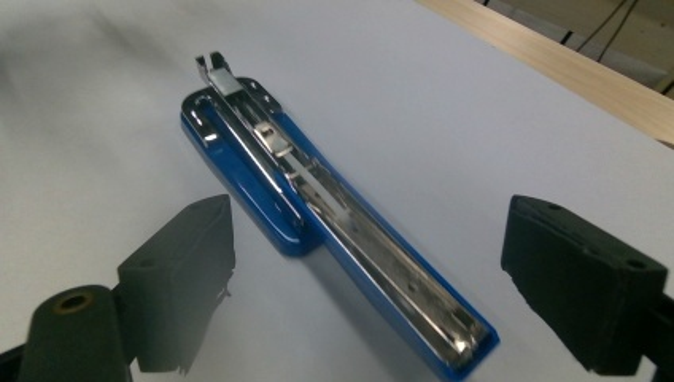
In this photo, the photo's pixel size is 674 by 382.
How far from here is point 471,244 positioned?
7.15 inches

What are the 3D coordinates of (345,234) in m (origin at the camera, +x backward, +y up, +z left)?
(-0.145, -0.019, -0.004)

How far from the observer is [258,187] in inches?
7.28

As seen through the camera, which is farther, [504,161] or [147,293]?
[504,161]

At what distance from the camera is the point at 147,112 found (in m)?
0.234

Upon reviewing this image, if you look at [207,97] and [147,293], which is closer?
[147,293]

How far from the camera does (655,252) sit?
7.18 inches

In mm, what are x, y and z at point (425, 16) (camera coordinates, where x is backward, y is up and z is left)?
(-331, 167, -85)

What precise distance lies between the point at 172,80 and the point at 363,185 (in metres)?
0.168

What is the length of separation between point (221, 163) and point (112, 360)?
0.155 m

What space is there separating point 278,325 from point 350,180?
0.090m

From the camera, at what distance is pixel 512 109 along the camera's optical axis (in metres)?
0.251

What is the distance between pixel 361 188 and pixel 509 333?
0.102m

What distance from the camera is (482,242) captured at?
0.598 ft

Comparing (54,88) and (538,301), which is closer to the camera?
(538,301)

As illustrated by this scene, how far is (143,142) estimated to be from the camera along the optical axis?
0.217 m

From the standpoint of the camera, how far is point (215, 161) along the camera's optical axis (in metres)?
0.197

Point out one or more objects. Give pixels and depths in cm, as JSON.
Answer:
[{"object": "polished rail", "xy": [374, 263], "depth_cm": 13.6}]
